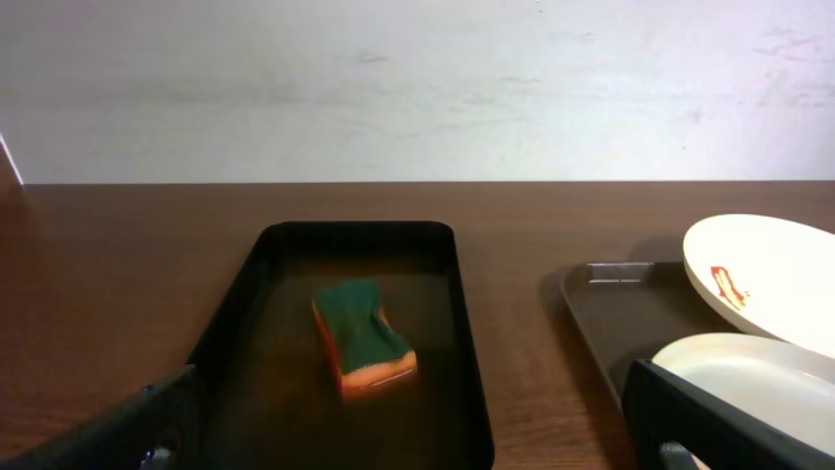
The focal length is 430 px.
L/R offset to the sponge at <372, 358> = left: 3.2 cm
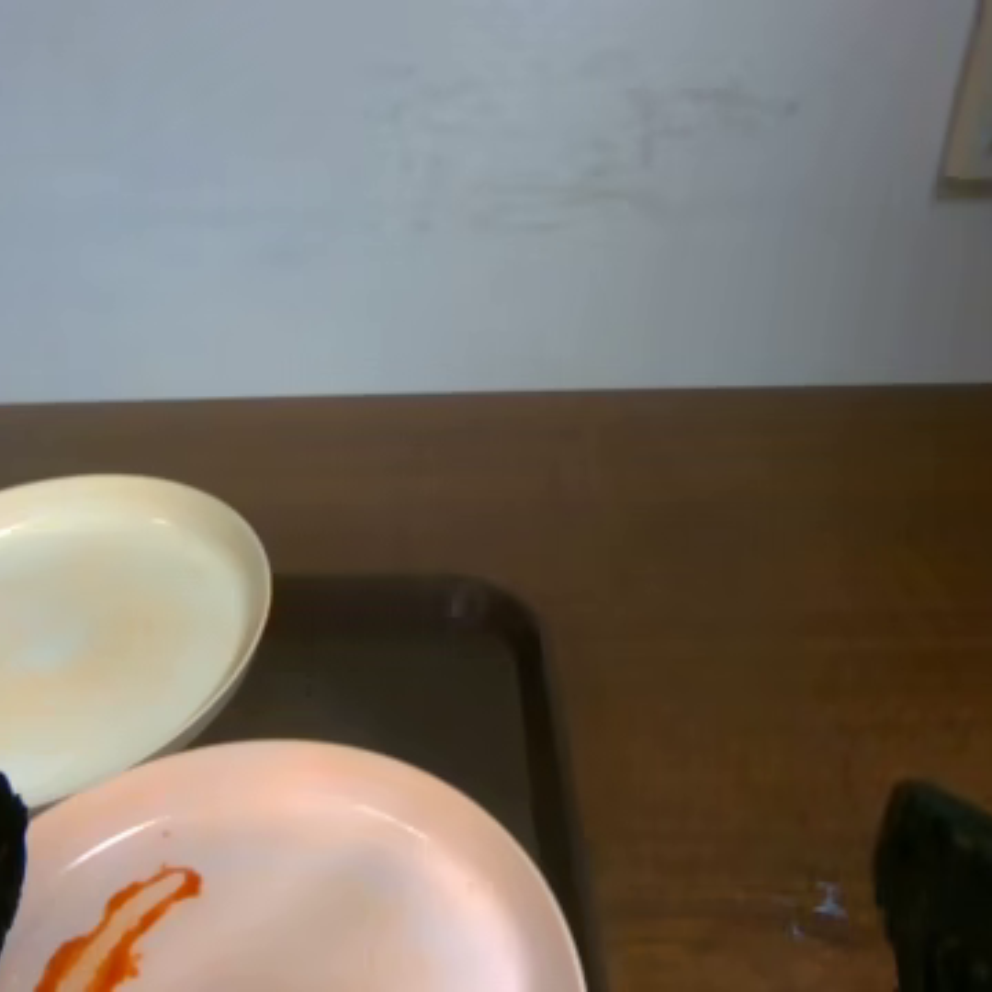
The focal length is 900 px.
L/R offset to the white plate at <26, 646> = left: 17.4 cm
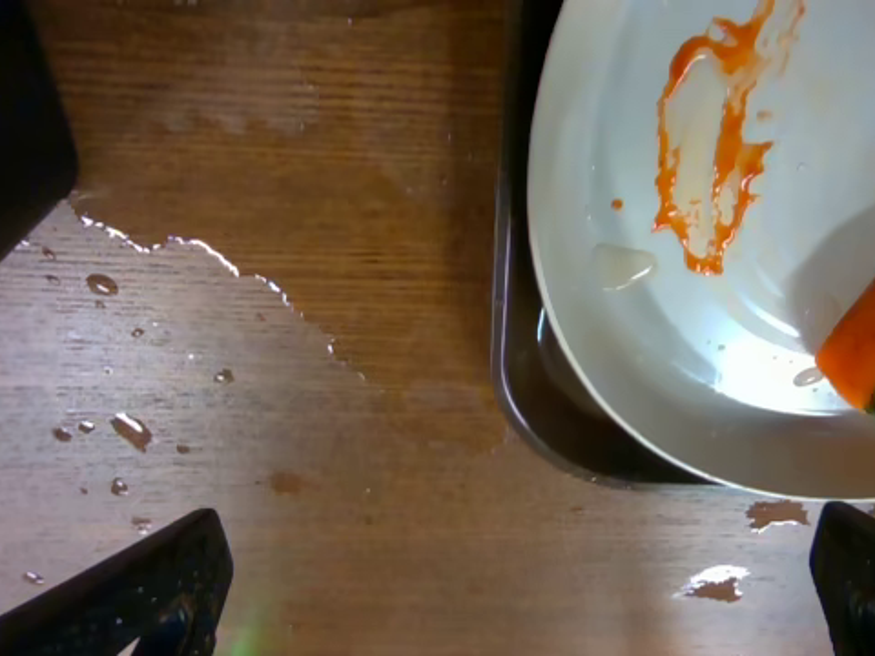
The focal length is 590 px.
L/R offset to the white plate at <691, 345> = right: 4.7 cm
